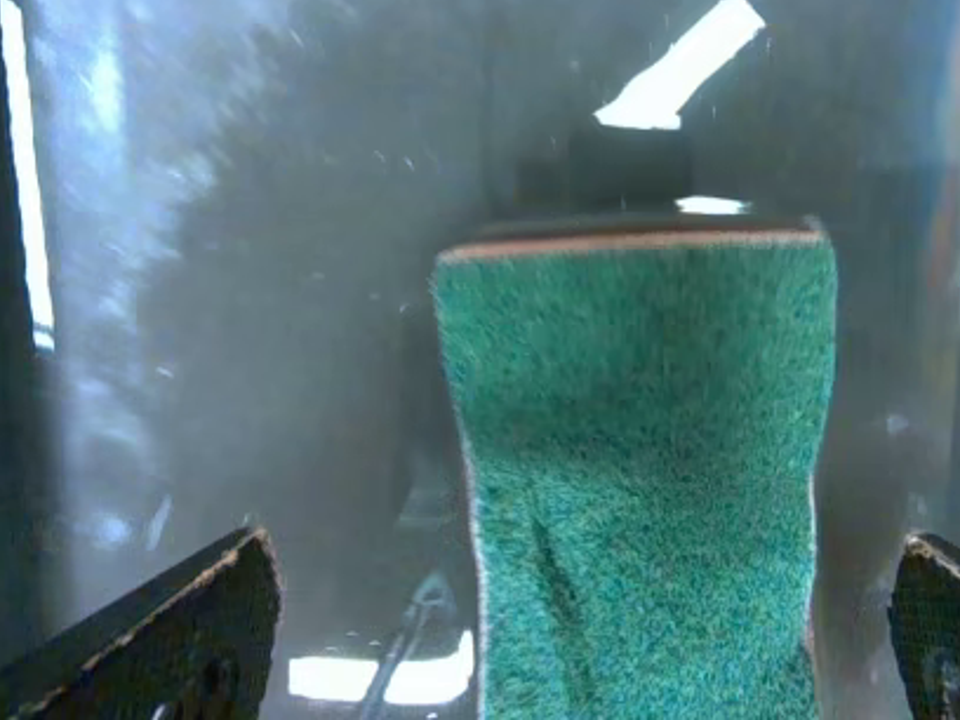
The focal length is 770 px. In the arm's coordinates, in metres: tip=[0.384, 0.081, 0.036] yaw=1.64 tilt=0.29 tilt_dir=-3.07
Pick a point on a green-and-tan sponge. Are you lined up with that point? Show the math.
Green-and-tan sponge: at (638, 344)
Going straight down, the gripper lands at: (580, 527)
Error right in the picture: about 0.008 m
Error up in the picture: about 0.027 m
Picture right, in the arm's axes = (cos(yaw), sin(yaw)) = (cos(1.64), sin(1.64)) = (-0.069, 0.998)
Picture up, in the arm's axes = (-sin(yaw), cos(yaw)) = (-0.998, -0.069)
Move = error right * picture right + error up * picture up = 0.008 * (-0.069, 0.998) + 0.027 * (-0.998, -0.069) = (-0.027, 0.006) m
Target = tip + move = (0.384, 0.081) + (-0.027, 0.006) = (0.357, 0.087) m
Distance to move = sqrt((-0.027)^2 + 0.006^2) = 0.028 m
Lined up (within 0.02 m)? 0.028 >= 0.02, so no
